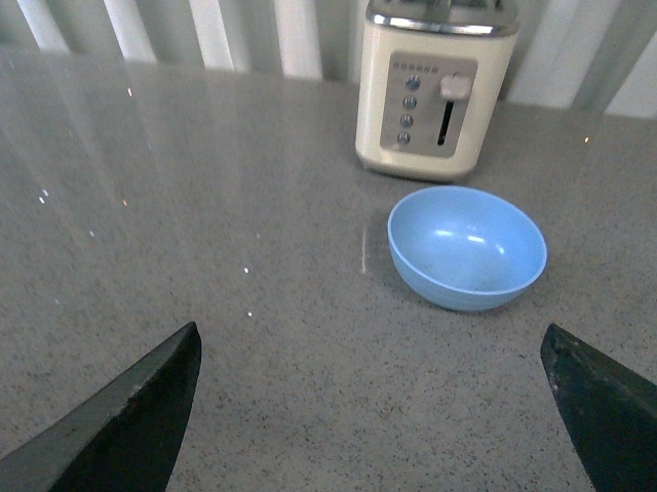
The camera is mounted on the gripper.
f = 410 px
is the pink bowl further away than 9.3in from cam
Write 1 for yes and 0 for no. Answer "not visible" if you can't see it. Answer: not visible
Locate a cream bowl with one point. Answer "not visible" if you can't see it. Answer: not visible
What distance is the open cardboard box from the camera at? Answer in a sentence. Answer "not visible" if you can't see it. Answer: not visible
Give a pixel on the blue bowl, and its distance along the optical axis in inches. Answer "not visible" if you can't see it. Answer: (468, 248), 15.9in
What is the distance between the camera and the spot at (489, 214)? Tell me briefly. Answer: 15.5in, roughly.
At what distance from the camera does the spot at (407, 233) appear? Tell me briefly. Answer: Around 15.4in.
